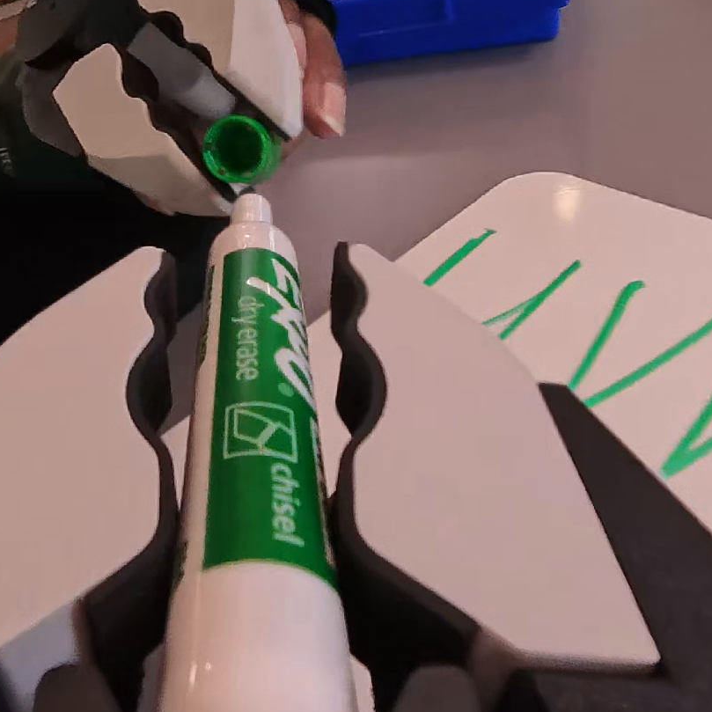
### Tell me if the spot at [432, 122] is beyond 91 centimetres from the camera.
No.

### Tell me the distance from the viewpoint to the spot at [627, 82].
37.5 centimetres.

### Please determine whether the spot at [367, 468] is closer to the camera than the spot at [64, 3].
Yes.

